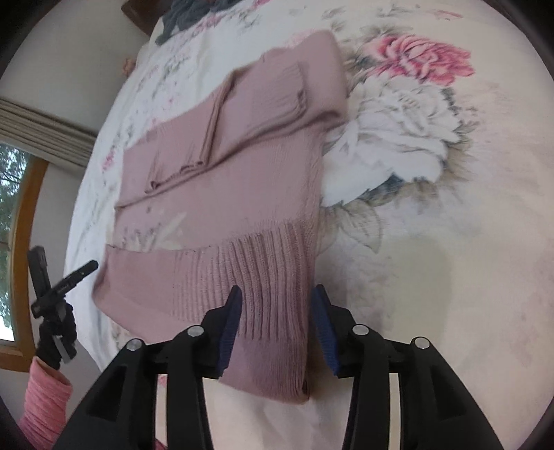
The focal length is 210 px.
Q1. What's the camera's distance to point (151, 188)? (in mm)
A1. It's 297 millimeters away.

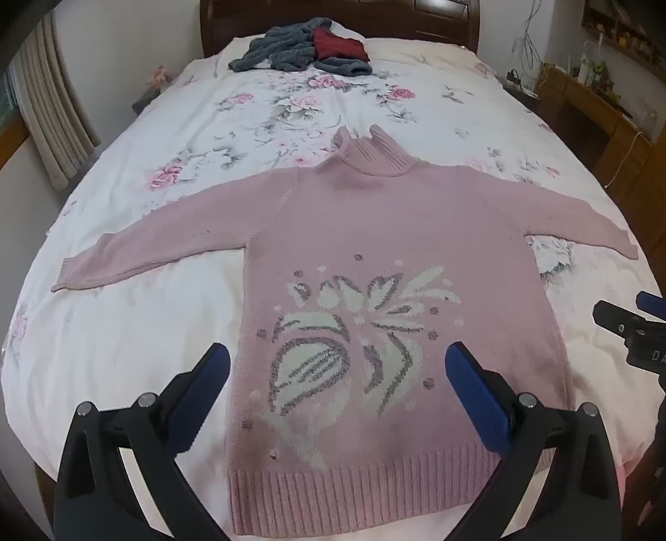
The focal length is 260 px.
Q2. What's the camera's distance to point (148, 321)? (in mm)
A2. It's 291 millimeters away.

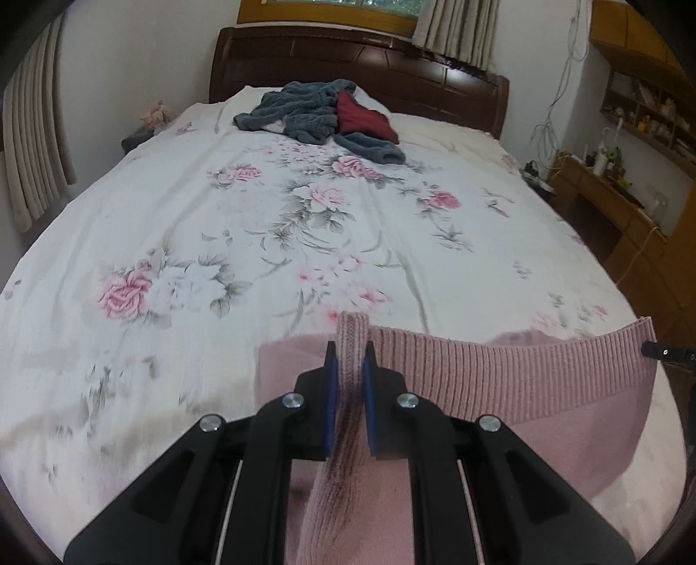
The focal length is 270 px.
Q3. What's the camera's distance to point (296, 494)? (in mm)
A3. It's 187 millimeters away.

